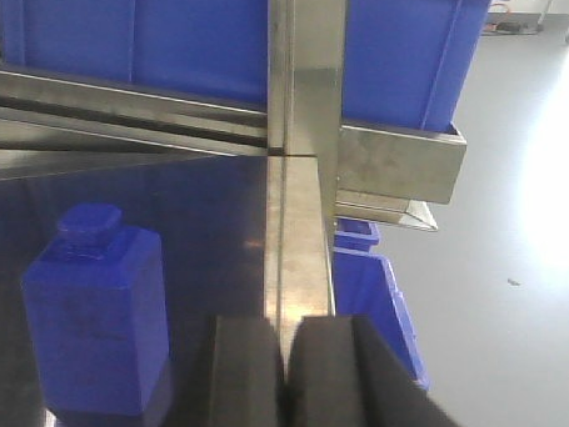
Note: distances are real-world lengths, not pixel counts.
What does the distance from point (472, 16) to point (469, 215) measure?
5.409ft

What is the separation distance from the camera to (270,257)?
39.3 centimetres

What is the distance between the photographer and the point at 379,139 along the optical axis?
586mm

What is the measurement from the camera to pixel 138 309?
0.861 ft

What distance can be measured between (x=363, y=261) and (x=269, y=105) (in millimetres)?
699

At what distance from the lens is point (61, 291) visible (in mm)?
253

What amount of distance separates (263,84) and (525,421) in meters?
1.064

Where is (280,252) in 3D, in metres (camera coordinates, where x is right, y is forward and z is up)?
(-0.002, 0.399, -0.025)

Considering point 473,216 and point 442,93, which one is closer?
point 442,93

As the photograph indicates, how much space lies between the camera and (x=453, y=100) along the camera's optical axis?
604mm

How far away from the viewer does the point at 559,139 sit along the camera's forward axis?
2727mm

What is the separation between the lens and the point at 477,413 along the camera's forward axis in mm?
1346

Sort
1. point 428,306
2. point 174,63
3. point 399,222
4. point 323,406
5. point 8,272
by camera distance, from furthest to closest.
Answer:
point 428,306
point 399,222
point 174,63
point 8,272
point 323,406

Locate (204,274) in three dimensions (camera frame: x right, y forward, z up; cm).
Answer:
(-4.8, 37.6, -3.7)

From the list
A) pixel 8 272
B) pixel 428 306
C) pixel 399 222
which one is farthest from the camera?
pixel 428 306

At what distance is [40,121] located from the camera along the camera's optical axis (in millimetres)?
547

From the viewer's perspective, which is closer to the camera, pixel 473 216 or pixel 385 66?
pixel 385 66

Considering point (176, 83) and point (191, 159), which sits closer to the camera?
point (191, 159)

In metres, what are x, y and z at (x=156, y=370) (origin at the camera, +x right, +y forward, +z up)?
(-0.059, 0.291, -0.073)

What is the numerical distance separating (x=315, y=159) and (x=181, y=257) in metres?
0.188

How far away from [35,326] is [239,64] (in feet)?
1.232

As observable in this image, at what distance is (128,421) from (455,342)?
1382 millimetres

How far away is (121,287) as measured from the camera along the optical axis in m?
0.251
